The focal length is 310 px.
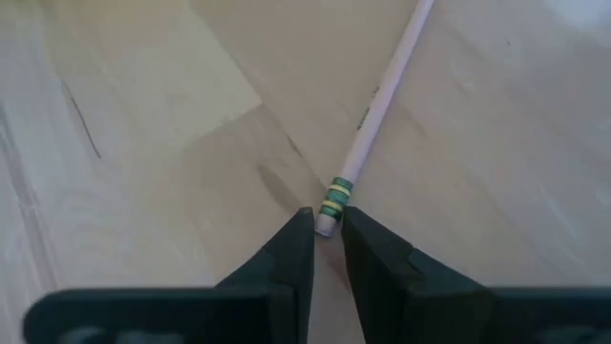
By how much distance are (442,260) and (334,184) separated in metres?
0.042

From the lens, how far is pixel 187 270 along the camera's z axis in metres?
0.100

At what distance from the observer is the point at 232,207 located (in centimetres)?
10.7

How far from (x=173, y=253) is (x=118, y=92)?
0.235 ft

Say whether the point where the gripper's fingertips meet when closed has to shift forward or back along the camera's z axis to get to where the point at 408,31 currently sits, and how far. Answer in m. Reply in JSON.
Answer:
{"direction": "forward", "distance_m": 0.023}

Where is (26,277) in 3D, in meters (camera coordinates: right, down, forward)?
(-0.092, 0.035, 0.101)

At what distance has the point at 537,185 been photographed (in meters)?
0.106

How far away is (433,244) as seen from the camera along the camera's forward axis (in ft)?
0.330

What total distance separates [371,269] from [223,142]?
71 millimetres

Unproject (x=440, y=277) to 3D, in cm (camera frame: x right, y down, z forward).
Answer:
(2.7, 2.1, 6.1)

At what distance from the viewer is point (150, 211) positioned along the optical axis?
10.7cm

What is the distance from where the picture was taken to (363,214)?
0.097m

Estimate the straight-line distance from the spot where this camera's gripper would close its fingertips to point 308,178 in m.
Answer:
0.018

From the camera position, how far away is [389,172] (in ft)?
0.359

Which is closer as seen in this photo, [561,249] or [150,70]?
[561,249]

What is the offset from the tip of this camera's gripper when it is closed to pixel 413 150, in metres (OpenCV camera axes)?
(0.029, -0.026, 0.003)

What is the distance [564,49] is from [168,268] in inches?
6.86

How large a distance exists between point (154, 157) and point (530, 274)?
0.133 metres

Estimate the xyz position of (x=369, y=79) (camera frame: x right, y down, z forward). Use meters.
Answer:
(0.026, -0.036, 0.124)

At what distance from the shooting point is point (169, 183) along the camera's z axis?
11.1 cm

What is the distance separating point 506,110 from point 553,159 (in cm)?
2.4

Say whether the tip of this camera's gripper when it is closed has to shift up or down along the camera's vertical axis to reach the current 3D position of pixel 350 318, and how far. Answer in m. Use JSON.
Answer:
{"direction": "down", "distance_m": 0.026}

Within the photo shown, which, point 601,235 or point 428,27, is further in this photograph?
point 428,27

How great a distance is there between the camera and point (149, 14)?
14.0 cm

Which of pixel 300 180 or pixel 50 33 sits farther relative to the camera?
pixel 50 33
